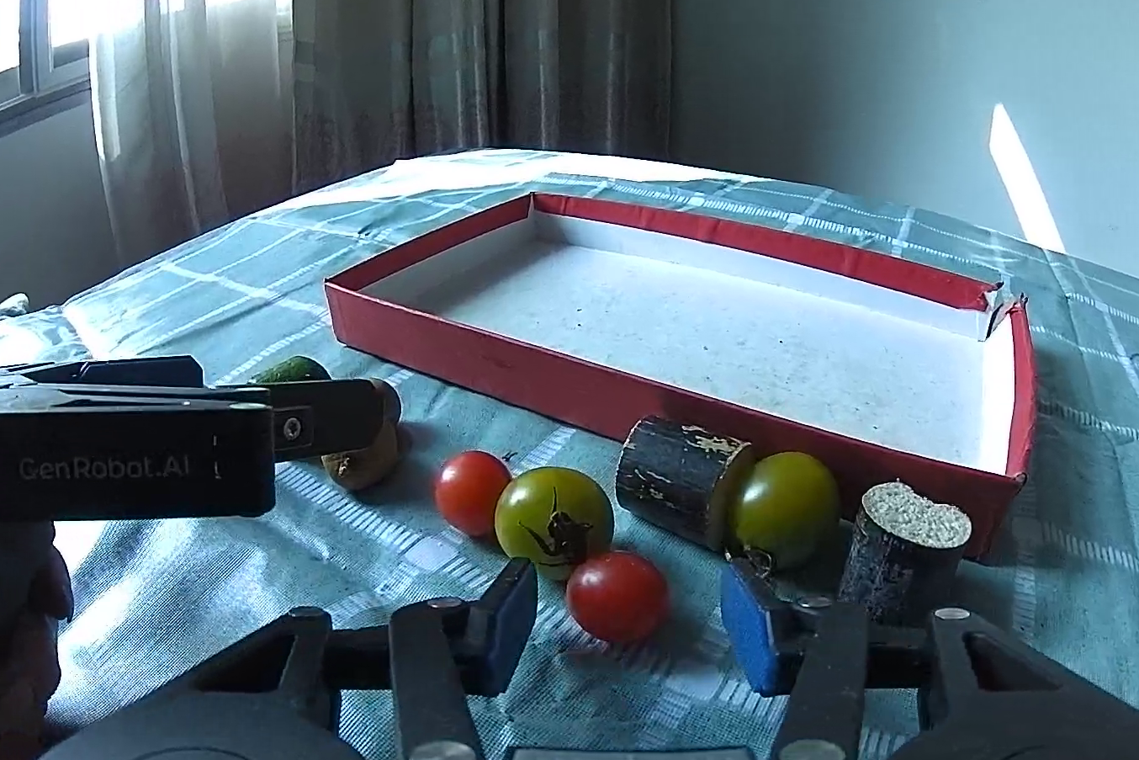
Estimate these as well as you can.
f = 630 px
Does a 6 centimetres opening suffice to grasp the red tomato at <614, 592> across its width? Yes.
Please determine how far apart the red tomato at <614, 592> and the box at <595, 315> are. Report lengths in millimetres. 198 millimetres or so.
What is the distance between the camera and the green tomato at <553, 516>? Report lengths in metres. Close to 0.171 metres.
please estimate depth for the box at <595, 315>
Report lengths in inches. The depth is 12.9 inches.
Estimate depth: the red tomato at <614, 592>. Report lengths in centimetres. About 15.7 centimetres.
